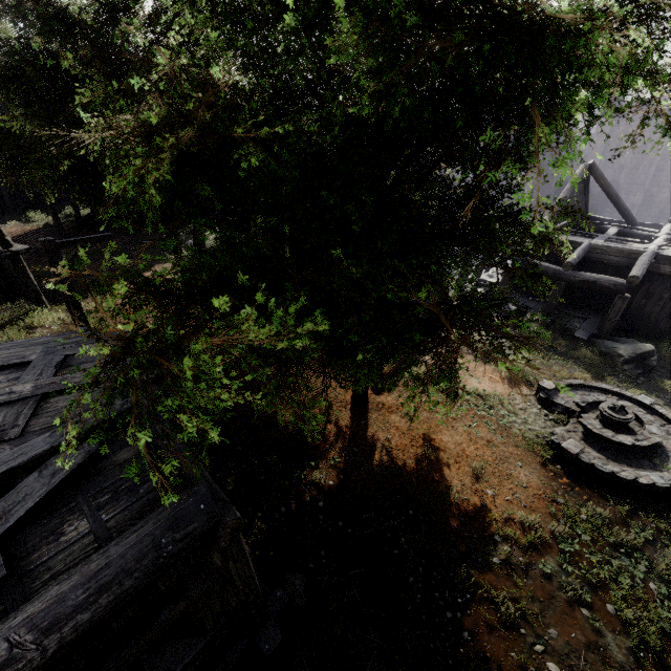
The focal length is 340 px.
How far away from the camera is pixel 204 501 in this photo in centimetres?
381

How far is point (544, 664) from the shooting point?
5.38m

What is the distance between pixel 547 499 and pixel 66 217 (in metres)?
37.4

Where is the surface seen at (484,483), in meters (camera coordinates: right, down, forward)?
(3.68, 3.65, 8.26)

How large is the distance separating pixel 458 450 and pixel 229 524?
6991 mm

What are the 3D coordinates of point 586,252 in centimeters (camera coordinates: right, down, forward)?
(1147, -381, 1533)

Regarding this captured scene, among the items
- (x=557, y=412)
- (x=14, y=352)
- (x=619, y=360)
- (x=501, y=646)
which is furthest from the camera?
(x=619, y=360)

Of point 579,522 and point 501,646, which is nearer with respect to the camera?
point 501,646

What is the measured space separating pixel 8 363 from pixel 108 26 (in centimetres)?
1047

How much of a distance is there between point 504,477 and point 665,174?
42.5 m

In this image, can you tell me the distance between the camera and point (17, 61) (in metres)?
8.48

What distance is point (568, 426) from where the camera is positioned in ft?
32.7

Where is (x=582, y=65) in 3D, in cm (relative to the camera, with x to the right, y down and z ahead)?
(178, -195, 242)

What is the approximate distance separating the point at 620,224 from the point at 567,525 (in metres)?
19.7

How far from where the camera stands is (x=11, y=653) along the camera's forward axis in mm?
2676

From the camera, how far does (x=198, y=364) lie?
2.82 meters

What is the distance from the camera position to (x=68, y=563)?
3547mm

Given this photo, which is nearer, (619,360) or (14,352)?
(14,352)

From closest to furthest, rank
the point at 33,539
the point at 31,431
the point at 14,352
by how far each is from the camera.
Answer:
the point at 33,539 → the point at 31,431 → the point at 14,352

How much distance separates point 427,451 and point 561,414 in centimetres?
490

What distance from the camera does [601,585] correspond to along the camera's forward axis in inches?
253

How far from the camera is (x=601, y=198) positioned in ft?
124

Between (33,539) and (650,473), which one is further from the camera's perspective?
(650,473)
